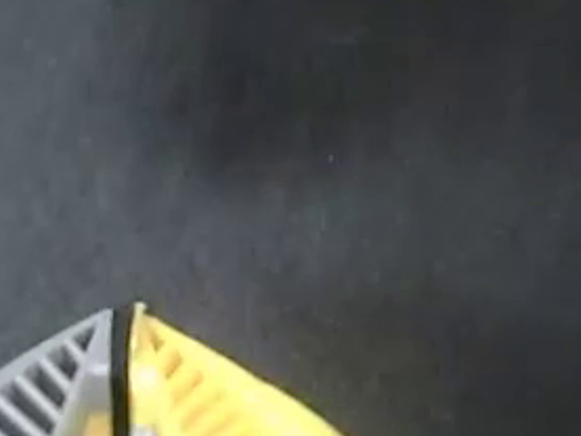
Input: Distance of point (563, 409) from the lens?
1) 0.349 m
2) 0.718 m
3) 0.170 m
4) 1.477 m
Output: 3
Input: How distant is point (3, 246) from point (479, 338)?
1) 0.274 m
2) 0.079 m
3) 0.147 m
4) 0.510 m
Output: 2
Input: Tell me the distance between point (223, 141) and point (397, 315).
1) 0.090 m
2) 0.194 m
3) 0.019 m
4) 0.041 m
Output: 4
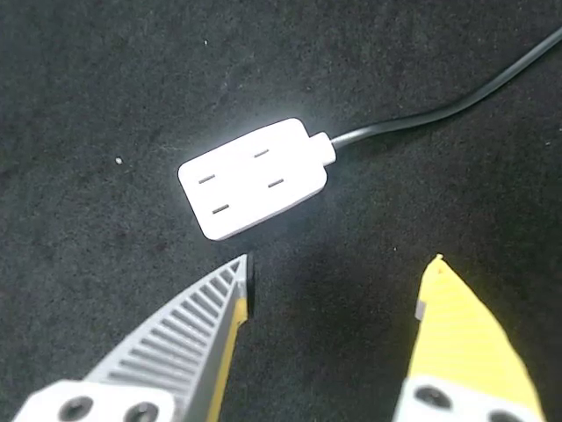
Input: Distance of point (181, 48) from the lens?
1) 0.164 m
2) 0.248 m
3) 0.109 m
4) 0.376 m
Output: 1
Input: How distant is point (392, 375) from point (548, 164)?
1) 0.104 m
2) 0.197 m
Output: 1
Input: Tell me the distance between point (555, 207) and point (95, 134).
1) 0.779 m
2) 0.187 m
3) 0.381 m
Output: 2
